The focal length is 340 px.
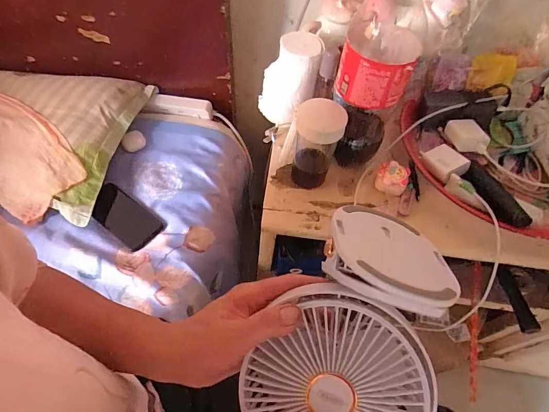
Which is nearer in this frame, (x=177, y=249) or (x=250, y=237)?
(x=177, y=249)

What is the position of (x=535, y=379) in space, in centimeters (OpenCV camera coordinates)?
(77.2, 51.2, 101.7)

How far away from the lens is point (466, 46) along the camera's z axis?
0.60 meters

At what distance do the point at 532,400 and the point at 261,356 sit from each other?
1148 mm

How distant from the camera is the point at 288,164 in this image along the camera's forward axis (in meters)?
0.62

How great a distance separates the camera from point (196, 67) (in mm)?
745

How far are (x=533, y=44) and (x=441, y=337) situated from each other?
0.65m

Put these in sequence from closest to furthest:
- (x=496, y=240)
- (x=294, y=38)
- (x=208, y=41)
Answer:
(x=496, y=240) < (x=294, y=38) < (x=208, y=41)

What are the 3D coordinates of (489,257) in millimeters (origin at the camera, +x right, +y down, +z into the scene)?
(345, 83, 552)

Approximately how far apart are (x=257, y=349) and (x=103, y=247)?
0.47 metres

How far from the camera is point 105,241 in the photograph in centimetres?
64.5

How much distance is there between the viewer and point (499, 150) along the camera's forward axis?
0.62 metres

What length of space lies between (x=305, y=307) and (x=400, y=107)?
20.85 inches

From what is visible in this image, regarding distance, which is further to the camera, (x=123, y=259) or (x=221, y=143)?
(x=221, y=143)

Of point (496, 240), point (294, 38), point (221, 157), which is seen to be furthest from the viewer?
point (221, 157)

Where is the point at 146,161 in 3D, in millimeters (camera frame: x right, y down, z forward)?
(-273, -94, 732)

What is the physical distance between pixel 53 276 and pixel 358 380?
0.32m

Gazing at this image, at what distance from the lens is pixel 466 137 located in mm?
614

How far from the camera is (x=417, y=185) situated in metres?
0.59

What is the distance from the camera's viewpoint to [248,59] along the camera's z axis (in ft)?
2.56

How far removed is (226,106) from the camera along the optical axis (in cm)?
82.4

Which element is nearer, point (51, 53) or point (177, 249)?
point (177, 249)

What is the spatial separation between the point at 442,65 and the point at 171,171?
1.856ft
